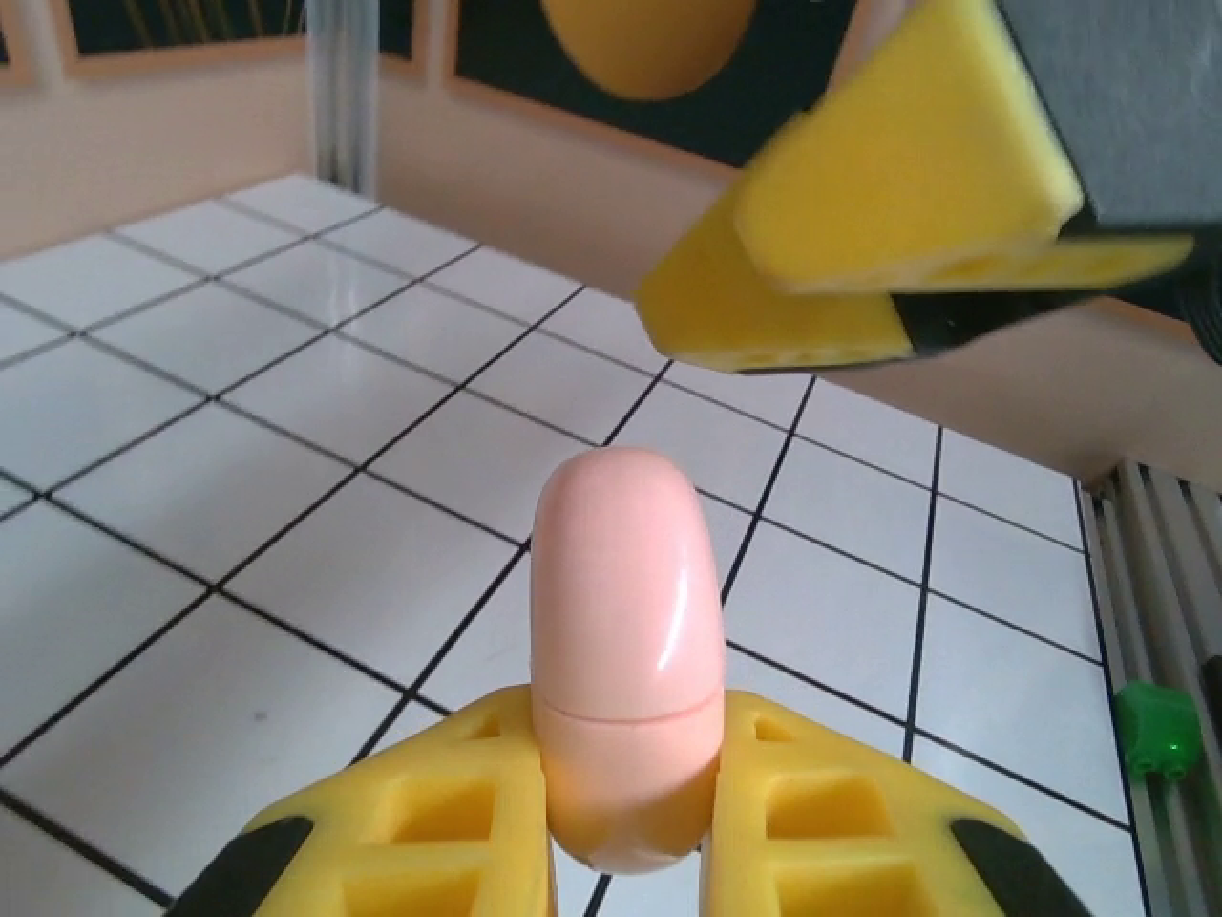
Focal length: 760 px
From the image, the width of the charging case at pixel column 625, row 650 is estimated at 2 cm.
Taking its longest dimension, the charging case at pixel column 625, row 650 measures about 4 cm.
Along the camera's viewing axis, the charging case at pixel column 625, row 650 is 7 cm out.
